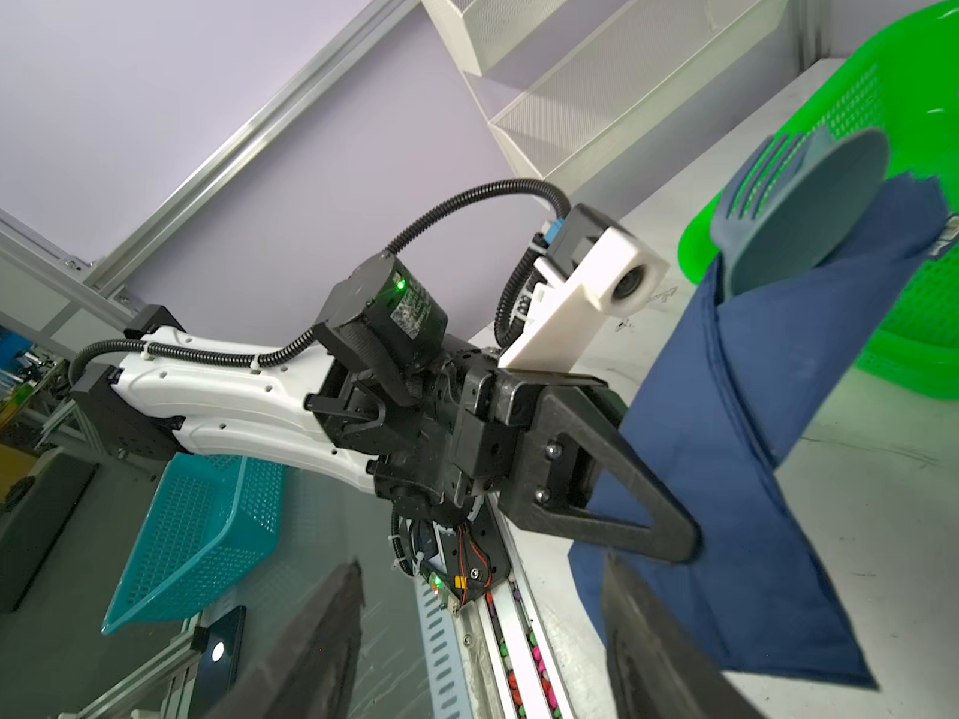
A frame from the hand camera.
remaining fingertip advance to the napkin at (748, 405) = 3.6 cm
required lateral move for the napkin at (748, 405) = right
